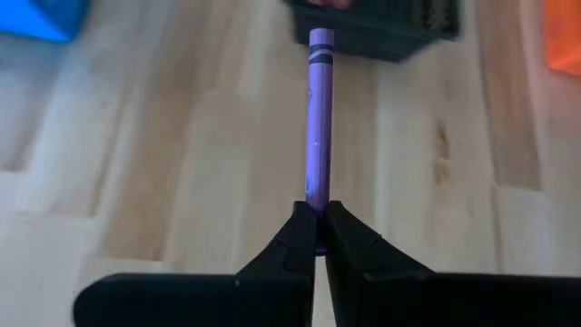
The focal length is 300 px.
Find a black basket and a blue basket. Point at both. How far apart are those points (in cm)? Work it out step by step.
Black basket: pixel (384, 28), depth ~ 18.5 cm
Blue basket: pixel (47, 19), depth ~ 17.2 cm
Difference in the image plane ~ 20.3 cm
Depth difference = 18.5 - 17.2 = 1.3 cm
Distance = sqrt(difference in the image plane**2 + depth difference**2) = sqrt(20.3**2 + 1.3**2) = 20.3 cm
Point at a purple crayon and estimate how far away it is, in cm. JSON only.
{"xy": [321, 45], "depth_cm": 9.9}
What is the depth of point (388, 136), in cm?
21.6
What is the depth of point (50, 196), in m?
0.18
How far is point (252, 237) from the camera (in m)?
0.19
